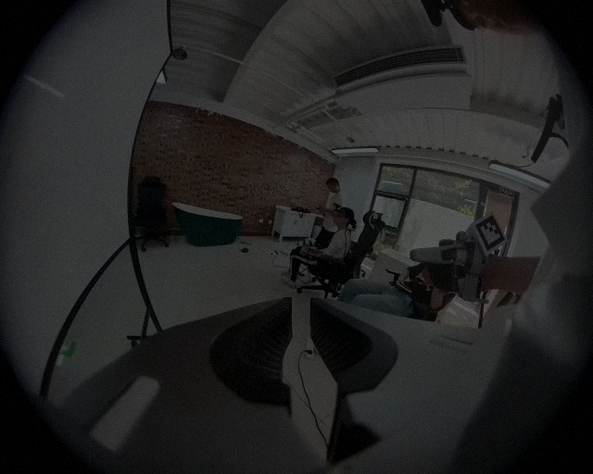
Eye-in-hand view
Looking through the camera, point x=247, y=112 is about 7.1 feet away.
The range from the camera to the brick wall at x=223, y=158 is 7.5 feet.
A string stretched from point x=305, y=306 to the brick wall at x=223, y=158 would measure 9.2 feet.
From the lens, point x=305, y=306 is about 4.7 feet away.
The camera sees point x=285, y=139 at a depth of 9.3 feet.
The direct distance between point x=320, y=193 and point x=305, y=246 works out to 9.4 feet.
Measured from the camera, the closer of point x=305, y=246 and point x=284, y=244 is point x=305, y=246.
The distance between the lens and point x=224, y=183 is 8.1 feet.
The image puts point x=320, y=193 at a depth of 13.2 feet.
